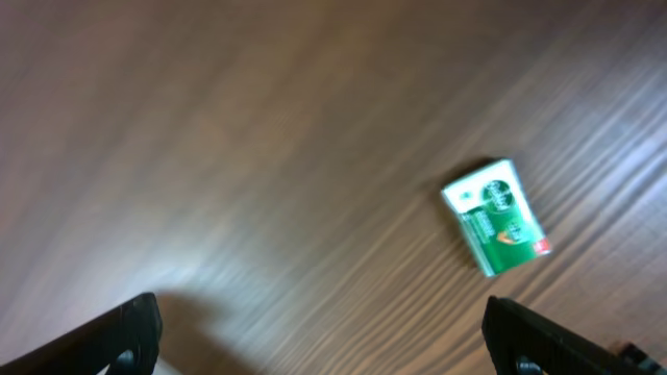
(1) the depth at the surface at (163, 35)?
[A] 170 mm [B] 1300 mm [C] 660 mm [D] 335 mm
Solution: [D]
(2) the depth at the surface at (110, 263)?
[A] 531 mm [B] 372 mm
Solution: [B]
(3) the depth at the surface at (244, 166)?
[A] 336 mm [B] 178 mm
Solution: [A]
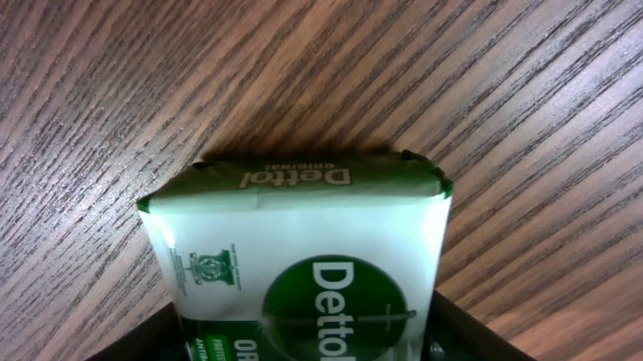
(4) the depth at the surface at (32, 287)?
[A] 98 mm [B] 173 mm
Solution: [A]
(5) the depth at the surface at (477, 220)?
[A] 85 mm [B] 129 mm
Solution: [A]
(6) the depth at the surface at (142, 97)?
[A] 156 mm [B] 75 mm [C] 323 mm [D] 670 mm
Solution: [B]
